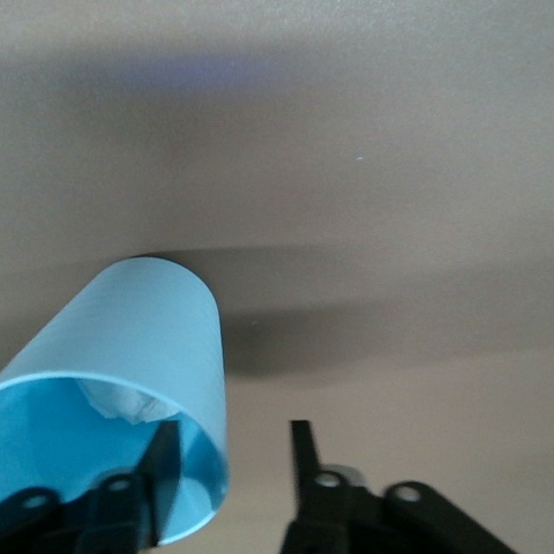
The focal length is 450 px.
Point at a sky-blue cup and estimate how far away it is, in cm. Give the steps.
Pixel: (135, 341)
Endpoints: (6, 367), (225, 415)
Apparent size = √((225 - 6)² + (415 - 367)²) = 224 px
True size ≈ 6.2 cm
Depth = focal length × true size / apparent size = 450 × 6.2 / 224 = 12.5 cm
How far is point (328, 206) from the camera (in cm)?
17.2
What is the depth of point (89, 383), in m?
0.177
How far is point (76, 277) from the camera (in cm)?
18.9
